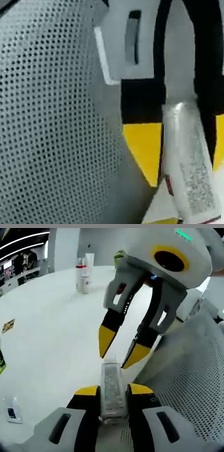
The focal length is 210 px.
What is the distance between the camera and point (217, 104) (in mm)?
105

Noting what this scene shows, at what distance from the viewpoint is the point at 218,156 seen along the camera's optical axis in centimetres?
11.7

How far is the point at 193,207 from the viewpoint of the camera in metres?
0.107

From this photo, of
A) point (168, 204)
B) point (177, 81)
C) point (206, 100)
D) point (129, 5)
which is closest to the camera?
point (129, 5)

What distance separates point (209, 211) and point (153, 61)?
9.3cm

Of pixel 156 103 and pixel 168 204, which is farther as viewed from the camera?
pixel 168 204

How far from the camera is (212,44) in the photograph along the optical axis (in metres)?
0.101

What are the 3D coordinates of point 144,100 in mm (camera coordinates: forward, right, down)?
(102, 16, -6)

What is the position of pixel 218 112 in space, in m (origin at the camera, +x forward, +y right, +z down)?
(0.106, 0.059, 0.000)

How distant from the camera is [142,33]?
94 millimetres

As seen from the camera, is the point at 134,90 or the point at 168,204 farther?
the point at 168,204

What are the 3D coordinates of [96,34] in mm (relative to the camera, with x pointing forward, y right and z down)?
(97, -10, -37)

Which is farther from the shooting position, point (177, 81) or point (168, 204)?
point (177, 81)

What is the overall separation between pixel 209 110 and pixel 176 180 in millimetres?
46

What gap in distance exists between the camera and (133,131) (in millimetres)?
106

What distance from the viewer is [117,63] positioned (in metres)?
0.099

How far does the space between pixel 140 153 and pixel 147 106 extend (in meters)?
0.026

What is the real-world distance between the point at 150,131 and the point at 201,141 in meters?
0.035

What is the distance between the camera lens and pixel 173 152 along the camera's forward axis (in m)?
0.115

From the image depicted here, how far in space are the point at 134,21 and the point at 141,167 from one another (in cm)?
7.8

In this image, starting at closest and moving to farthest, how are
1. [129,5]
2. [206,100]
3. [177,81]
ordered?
[129,5] < [206,100] < [177,81]

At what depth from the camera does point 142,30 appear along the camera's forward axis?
0.094 m

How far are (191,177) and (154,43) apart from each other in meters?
0.078
